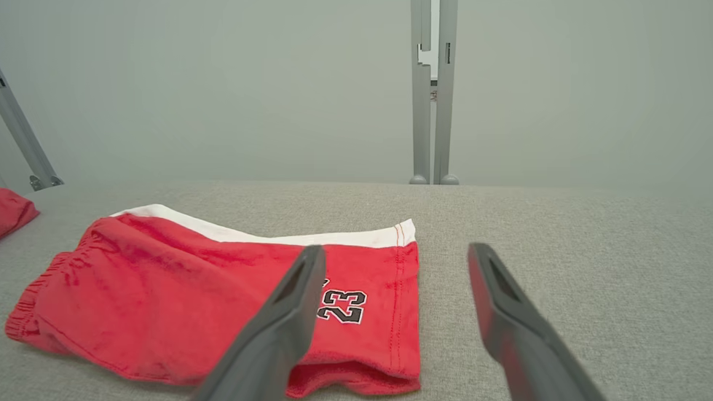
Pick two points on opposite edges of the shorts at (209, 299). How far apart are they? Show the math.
Physical size ≈ 29.4 cm
Opposite edges: (26, 289), (418, 312)
Size in the image = √((418 − 26)² + (312 − 289)²) = 393 px
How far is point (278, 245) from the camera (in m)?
0.315
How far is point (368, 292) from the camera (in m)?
0.272
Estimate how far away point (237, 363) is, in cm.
6.8
